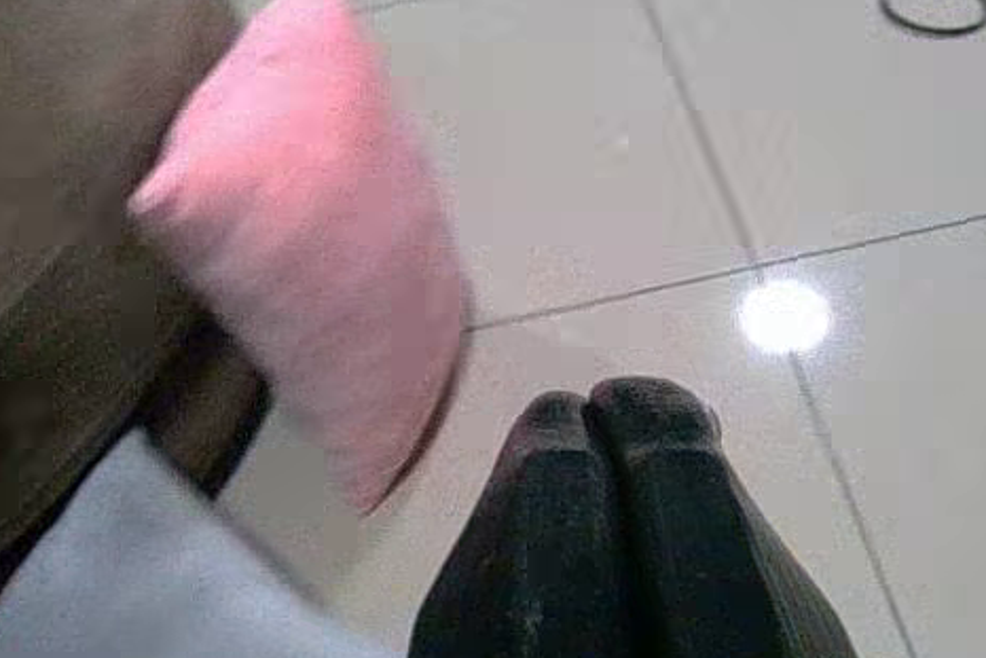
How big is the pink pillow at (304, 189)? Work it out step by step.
Physical size ~ 31.5 cm
Opposite edges: (215, 71), (448, 377)
Size in pixels = sqrt((448 - 215)**2 + (377 - 71)**2) = 385 px
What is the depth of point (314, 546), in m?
0.79
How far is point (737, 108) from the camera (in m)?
0.98
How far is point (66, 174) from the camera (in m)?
0.56
